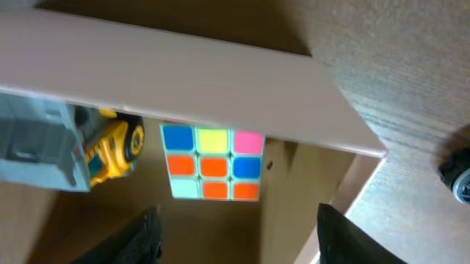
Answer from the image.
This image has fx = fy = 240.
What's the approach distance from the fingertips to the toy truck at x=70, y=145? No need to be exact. Approximately 3 centimetres.
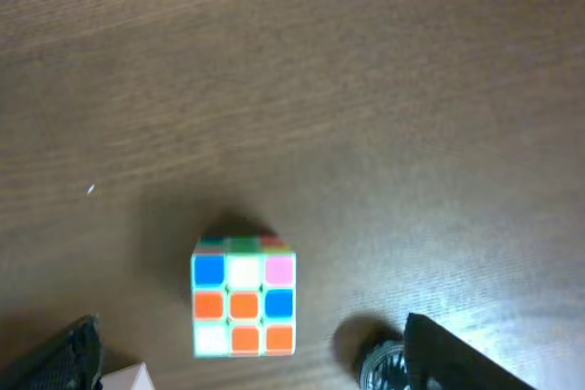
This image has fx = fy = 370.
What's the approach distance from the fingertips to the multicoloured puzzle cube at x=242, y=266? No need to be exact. Approximately 9 centimetres.
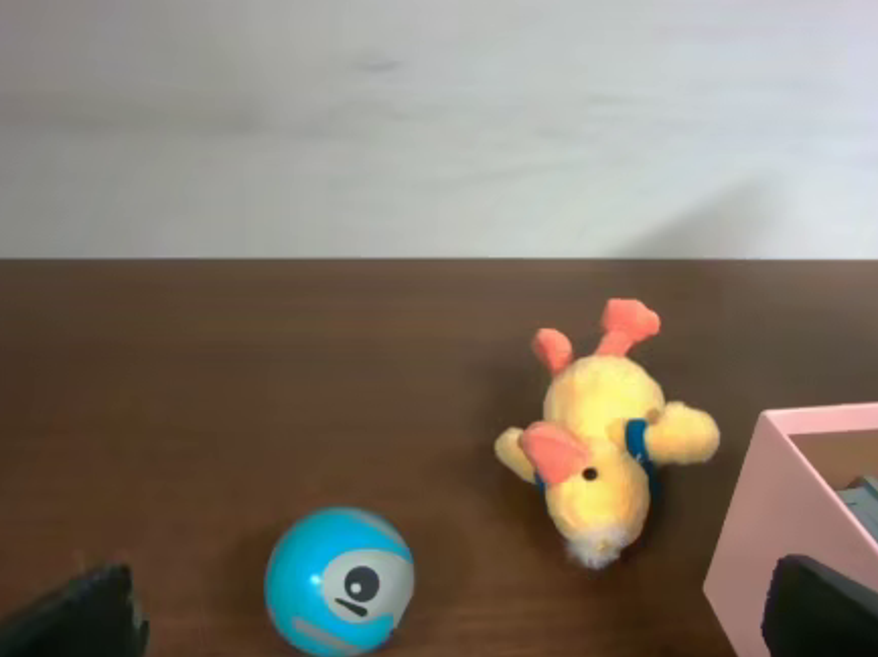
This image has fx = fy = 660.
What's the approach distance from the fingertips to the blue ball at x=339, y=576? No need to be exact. Approximately 11 centimetres.
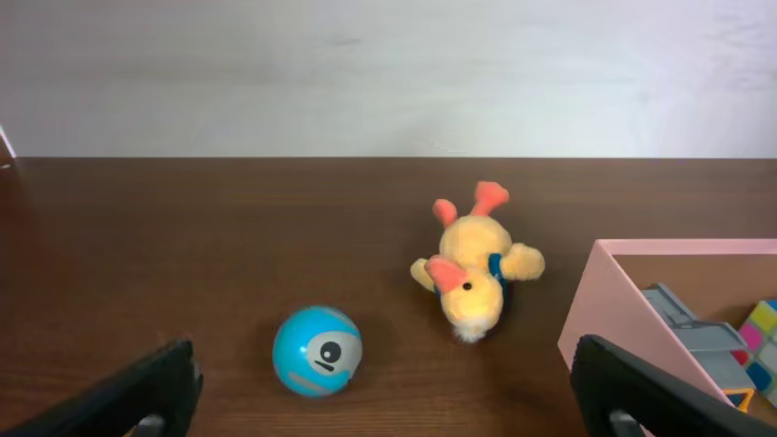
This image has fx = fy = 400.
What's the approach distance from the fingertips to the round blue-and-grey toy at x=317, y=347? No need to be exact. Approximately 11 centimetres.
